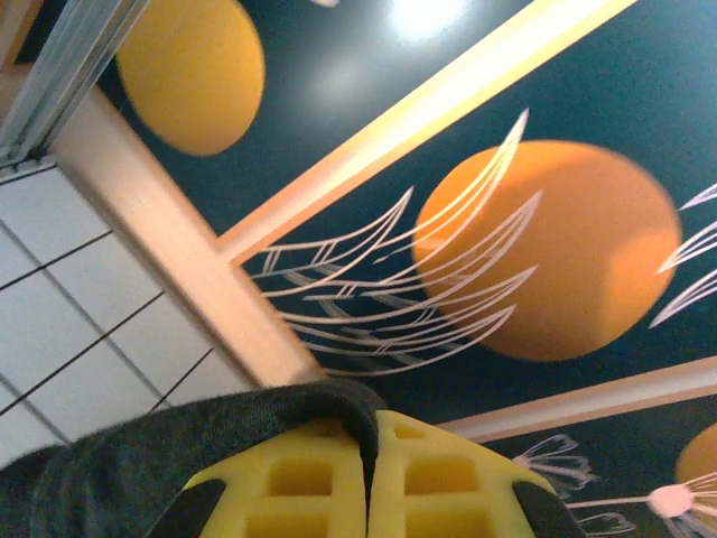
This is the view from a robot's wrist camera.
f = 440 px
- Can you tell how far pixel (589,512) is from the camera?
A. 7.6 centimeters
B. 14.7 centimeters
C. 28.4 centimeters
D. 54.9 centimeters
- D
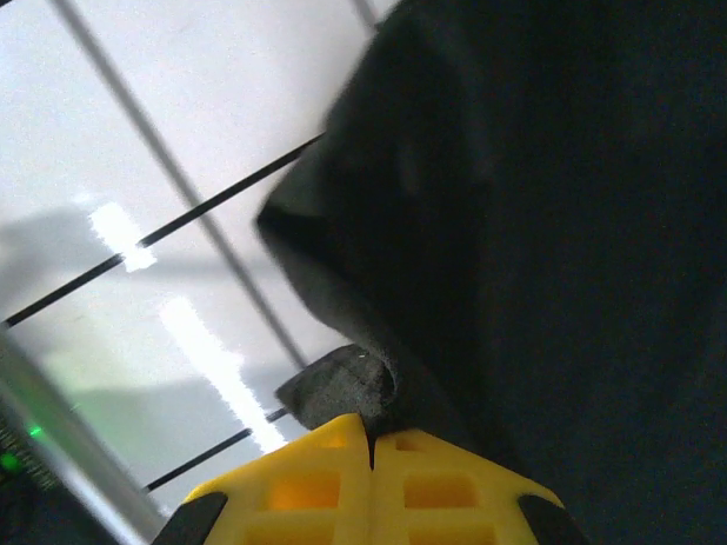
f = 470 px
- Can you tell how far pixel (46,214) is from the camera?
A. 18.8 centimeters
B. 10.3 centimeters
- A
